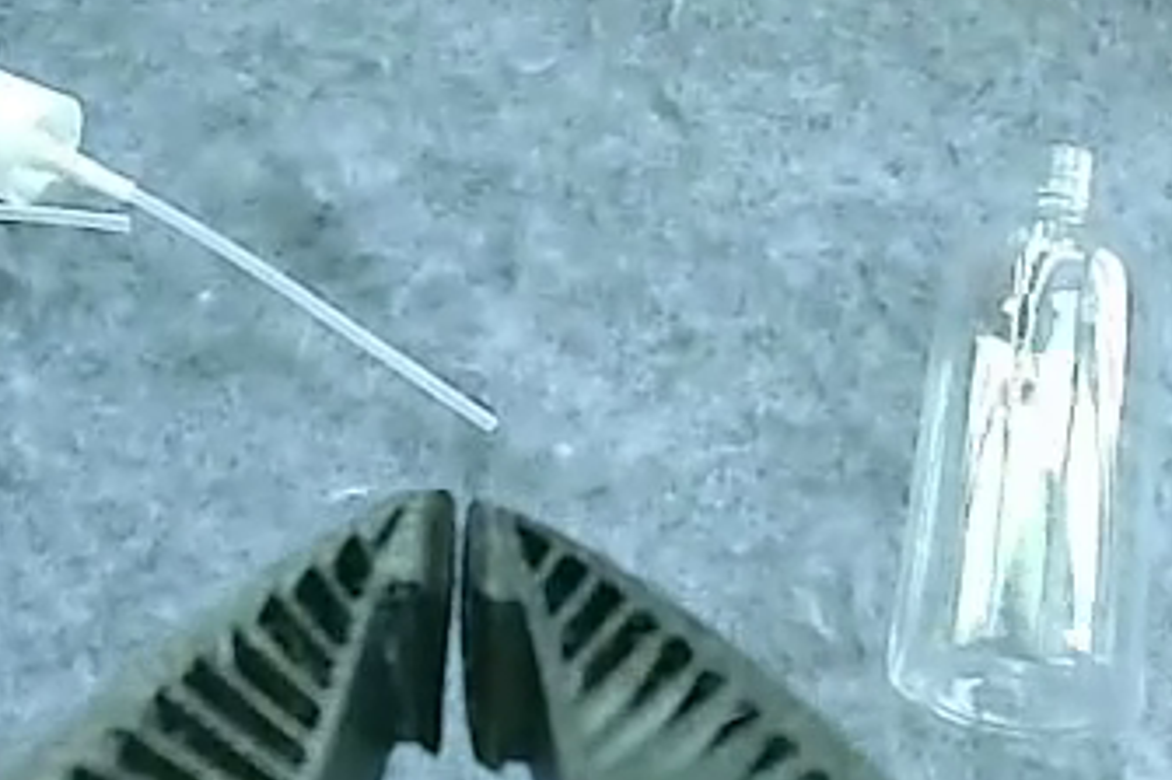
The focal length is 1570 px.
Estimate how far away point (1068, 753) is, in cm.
28.1
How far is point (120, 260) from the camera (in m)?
0.297
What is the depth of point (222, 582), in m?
0.271
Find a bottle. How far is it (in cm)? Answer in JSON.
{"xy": [1019, 596], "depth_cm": 29.1}
